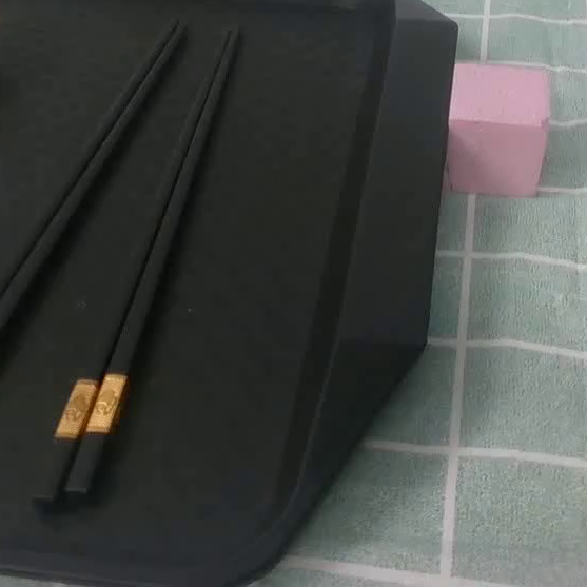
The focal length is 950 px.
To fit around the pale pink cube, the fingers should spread 3cm.
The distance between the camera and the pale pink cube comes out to 34cm.
